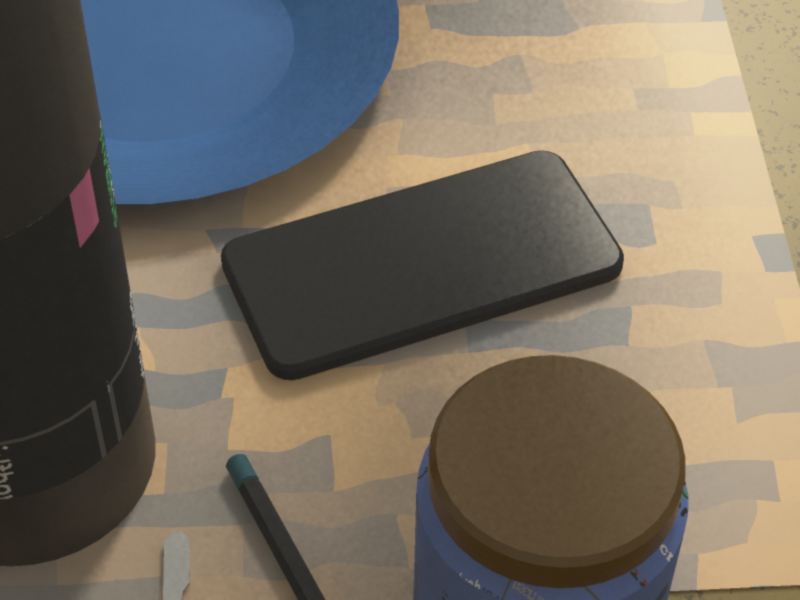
Measured point to point, the phone at (418, 263) and the jar at (550, 488) are 183mm apart.
Comparing the phone at (418, 263) with the jar at (550, 488), the object at greater depth is the phone.
Between point (108, 177) and point (155, 135), the greater distance from the camera belongs to point (155, 135).
Comparing point (123, 232) with point (122, 268), the object at greater depth is point (123, 232).
Comparing point (686, 539) with point (370, 126), the object at greater depth is point (370, 126).
The z-distance from the camera to point (94, 362) is 521mm.
